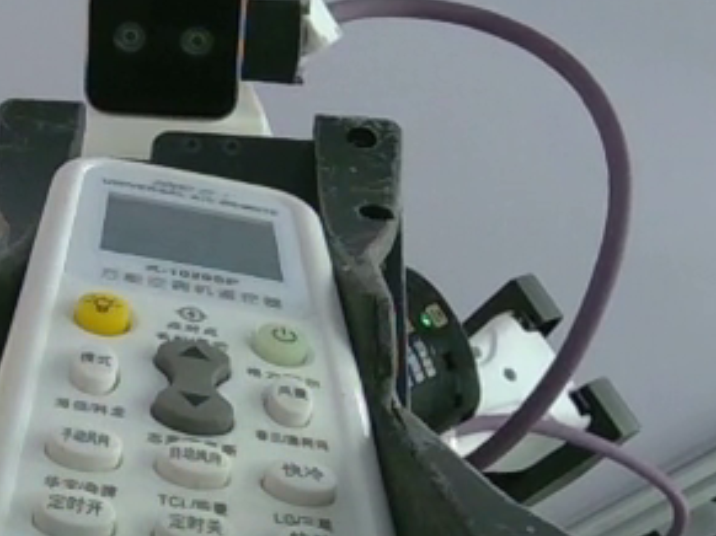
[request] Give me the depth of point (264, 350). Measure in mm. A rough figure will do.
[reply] 145 millimeters.
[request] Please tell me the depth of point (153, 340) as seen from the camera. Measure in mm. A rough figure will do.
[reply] 141 millimeters.
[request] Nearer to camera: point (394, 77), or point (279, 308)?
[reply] Point (279, 308).
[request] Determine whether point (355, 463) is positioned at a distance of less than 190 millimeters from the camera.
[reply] Yes.
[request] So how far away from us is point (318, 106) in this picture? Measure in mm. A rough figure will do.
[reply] 812 millimeters.
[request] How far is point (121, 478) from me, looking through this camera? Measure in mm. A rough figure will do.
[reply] 115 millimeters.
